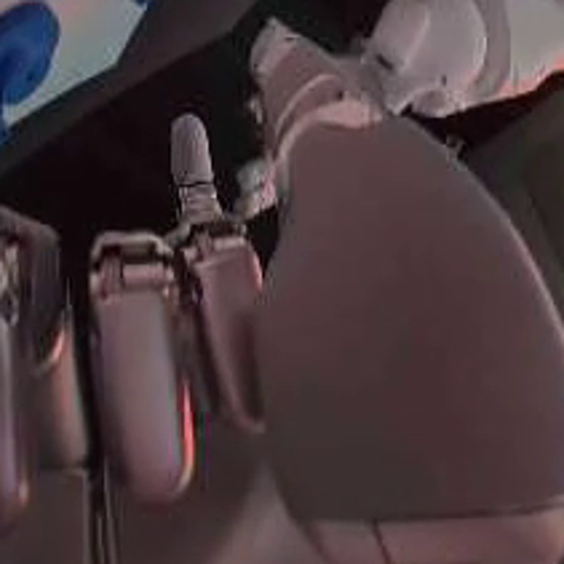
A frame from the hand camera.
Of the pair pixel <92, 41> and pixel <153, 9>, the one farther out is pixel <153, 9>.
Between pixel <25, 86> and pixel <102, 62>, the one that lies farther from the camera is pixel <102, 62>.
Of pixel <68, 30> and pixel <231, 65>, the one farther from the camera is pixel <231, 65>.
